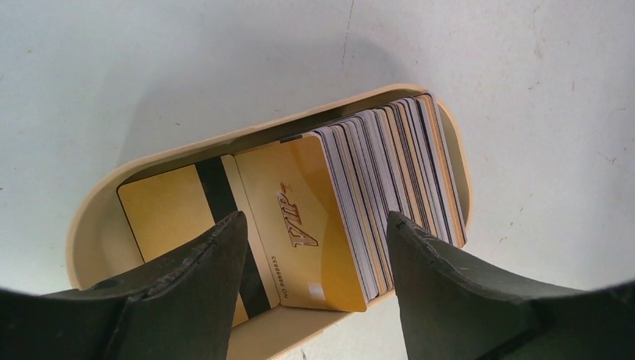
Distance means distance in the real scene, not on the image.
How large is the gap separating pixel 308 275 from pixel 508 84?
8.36 inches

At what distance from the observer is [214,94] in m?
0.18

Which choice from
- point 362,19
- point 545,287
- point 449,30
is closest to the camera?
point 545,287

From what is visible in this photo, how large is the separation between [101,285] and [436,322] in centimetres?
8.1

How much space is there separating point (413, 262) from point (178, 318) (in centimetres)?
7.0

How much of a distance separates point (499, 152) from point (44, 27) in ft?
0.94

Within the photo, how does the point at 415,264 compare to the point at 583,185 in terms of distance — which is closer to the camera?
the point at 415,264

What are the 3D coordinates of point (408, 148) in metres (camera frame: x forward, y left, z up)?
(0.165, -0.045, 0.016)

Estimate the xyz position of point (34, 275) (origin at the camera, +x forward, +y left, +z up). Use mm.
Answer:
(152, 128, -43)

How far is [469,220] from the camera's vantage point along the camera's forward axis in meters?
0.19

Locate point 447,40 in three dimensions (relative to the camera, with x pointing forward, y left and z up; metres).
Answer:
(0.232, -0.090, 0.097)

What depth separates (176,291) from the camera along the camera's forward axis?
77mm

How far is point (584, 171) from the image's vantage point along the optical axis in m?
0.29

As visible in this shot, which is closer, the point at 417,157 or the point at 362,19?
the point at 417,157

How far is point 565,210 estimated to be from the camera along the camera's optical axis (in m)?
0.29

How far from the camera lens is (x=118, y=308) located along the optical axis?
5.5 cm

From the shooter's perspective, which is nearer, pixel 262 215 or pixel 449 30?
pixel 262 215

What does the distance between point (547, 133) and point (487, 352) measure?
274 mm

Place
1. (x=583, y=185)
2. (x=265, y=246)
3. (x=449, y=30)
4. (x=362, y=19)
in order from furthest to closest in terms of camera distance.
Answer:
(x=583, y=185), (x=449, y=30), (x=362, y=19), (x=265, y=246)

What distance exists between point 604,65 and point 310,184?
31.9 cm

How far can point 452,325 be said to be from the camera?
7.6 cm

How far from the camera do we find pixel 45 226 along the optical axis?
0.15 meters

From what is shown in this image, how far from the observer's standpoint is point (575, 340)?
0.04m
